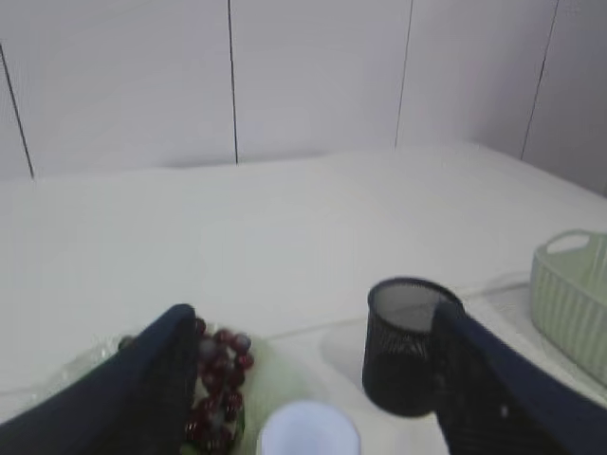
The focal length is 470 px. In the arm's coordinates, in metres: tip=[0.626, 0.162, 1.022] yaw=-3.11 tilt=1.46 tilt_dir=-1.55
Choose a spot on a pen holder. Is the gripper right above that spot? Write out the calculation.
Pen holder: pixel (403, 346)
Where the gripper would land: below the picture
Gap right in the picture: about 0.092 m
Gap up in the picture: about 0.207 m
Picture right, in the arm's axes = (cos(yaw), sin(yaw)) = (cos(-3.11), sin(-3.11)) = (-1.000, -0.032)
Picture up, in the arm's axes = (-sin(yaw), cos(yaw)) = (0.032, -1.000)
Move = gap right * picture right + gap up * picture up = 0.092 * (-1.000, -0.032) + 0.207 * (0.032, -1.000) = (-0.085, -0.210) m
New position = tip + move = (0.626, 0.162) + (-0.085, -0.210) = (0.541, -0.048) m
Distance to move = sqrt((-0.085)^2 + (-0.210)^2) = 0.227 m
Lined up (within 0.02 m)? 0.227 >= 0.02, so no
